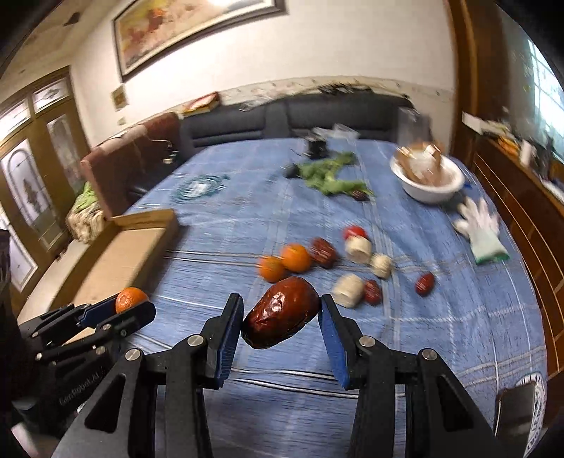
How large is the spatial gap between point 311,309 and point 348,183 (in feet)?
1.10

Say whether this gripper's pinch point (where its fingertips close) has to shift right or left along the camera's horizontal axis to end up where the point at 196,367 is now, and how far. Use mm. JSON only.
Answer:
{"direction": "left", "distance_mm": 32}

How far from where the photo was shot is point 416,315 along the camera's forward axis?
19.5 cm

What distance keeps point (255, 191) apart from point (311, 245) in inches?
7.93

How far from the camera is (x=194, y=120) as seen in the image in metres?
1.44

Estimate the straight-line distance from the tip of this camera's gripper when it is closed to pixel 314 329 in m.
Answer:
0.10

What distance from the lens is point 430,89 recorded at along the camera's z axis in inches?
35.77

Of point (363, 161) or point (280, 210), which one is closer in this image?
point (280, 210)

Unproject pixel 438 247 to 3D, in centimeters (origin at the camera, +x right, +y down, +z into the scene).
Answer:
(23.5, 0.6, 25.6)

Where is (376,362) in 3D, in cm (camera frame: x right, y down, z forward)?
(3.6, 4.3, 6.4)

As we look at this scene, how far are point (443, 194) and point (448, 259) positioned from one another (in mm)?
135

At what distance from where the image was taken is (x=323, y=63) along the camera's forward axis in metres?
1.09

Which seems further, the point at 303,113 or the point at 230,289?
the point at 303,113

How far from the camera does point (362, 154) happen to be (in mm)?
524

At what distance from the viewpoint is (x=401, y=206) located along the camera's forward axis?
0.33m

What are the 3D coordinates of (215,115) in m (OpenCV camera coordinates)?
(-0.468, -0.957, 1.369)

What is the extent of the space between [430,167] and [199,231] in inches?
17.21

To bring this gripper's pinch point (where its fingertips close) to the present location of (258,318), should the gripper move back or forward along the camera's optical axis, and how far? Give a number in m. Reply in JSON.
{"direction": "back", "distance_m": 0.019}

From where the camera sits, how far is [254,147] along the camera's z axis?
0.66 metres

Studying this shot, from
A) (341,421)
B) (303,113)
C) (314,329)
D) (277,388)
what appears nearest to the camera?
(341,421)

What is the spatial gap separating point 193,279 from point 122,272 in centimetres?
15.6

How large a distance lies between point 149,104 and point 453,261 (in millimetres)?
2591

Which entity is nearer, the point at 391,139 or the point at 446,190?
the point at 446,190

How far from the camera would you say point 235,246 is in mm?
323

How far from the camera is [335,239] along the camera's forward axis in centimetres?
30.4

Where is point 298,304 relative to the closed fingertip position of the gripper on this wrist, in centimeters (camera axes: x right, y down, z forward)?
(0.9, -0.5, -2.2)

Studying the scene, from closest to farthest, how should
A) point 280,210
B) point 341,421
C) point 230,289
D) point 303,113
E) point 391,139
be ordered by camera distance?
point 341,421
point 230,289
point 280,210
point 391,139
point 303,113
